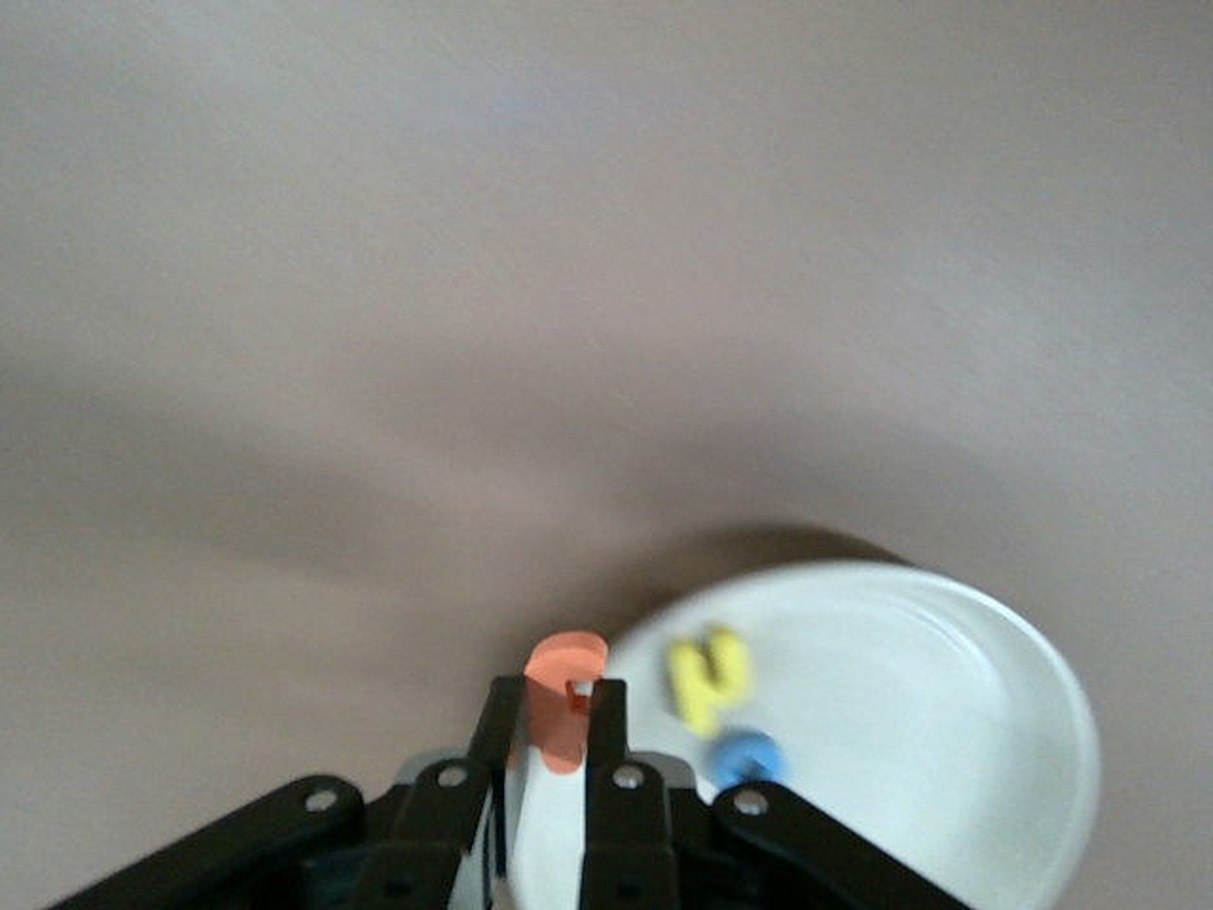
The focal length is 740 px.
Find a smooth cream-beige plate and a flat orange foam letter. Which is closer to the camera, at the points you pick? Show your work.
Smooth cream-beige plate: at (948, 761), depth ≈ 26.4 cm
Flat orange foam letter: at (561, 698), depth ≈ 15.4 cm
Depths: 15.4 < 26.4
Answer: flat orange foam letter
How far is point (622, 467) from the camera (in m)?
0.23
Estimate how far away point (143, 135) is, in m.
0.19
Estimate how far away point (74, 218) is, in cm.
19.1
